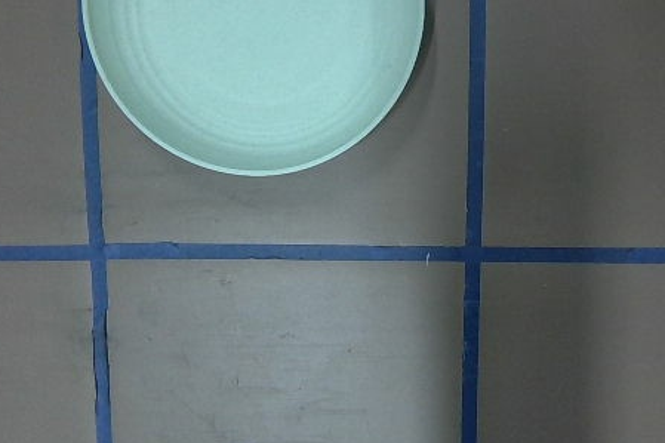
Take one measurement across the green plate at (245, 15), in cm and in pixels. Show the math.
True size ~ 20.0 cm
Edge pixels: (83, 15), (422, 15)
Size in pixels = 422 - 83 = 339 px
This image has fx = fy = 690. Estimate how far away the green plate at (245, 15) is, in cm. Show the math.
Distance = focal length * true size / size in pixels = 690 * 20.0 / 339 = 40.7 cm
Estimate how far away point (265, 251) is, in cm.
44.2
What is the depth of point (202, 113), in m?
0.429
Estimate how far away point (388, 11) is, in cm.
41.6
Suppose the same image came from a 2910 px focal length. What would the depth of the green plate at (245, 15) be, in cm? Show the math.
Distance = focal length * true size / size in pixels = 2910 * 20.0 / 339 = 171.7 cm
